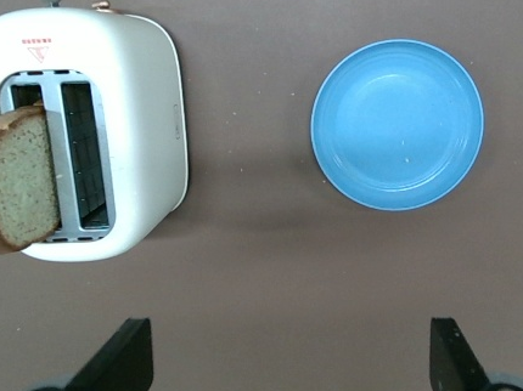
to get centred horizontally in the frame, the blue plate at column 398, row 111 needs to go left.
Since the blue plate at column 398, row 111 won't move, the bread slice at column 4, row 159 must go to the right in the image to meet it.
Along the image's vertical axis, the bread slice is displaced from the toaster in this direction: down.
the depth move for the bread slice to reach the blue plate at column 398, row 111, relative to the camera, is farther
The side of the image the toaster must move toward to reach the bread slice is the left.
